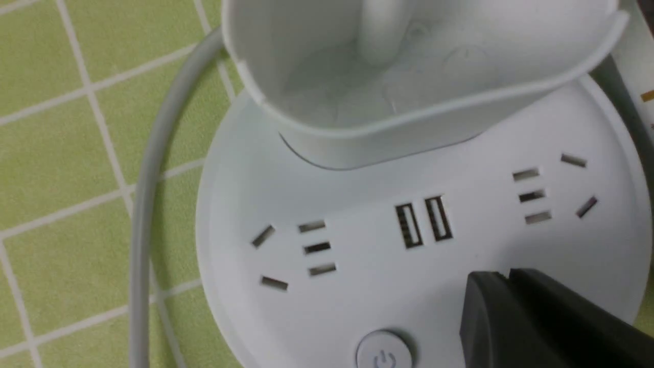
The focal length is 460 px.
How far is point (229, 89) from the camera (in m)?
0.168
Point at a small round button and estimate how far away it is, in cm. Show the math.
Position in the image: (382, 350)
Edges: (357, 349), (408, 349)
Size in the image = 408 - 357 = 51 px
Real size ≈ 1.4 cm
Depth = focal length · real size / size in the image = 460 · 1.4 / 51 = 12.6 cm
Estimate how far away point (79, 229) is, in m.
0.165
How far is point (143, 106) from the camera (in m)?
0.169
